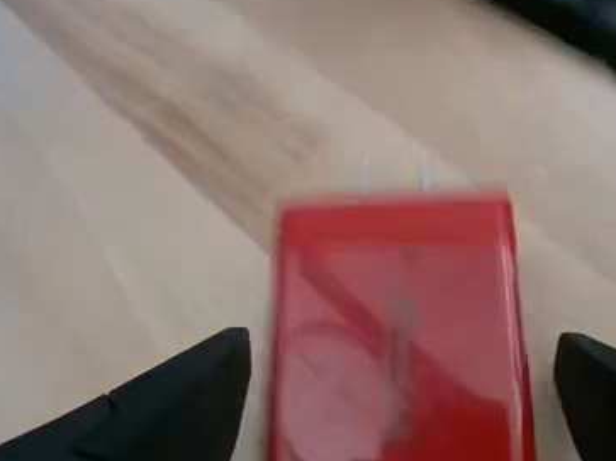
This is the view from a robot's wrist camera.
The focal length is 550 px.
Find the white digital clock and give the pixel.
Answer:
Not found
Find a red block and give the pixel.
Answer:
(399,351)
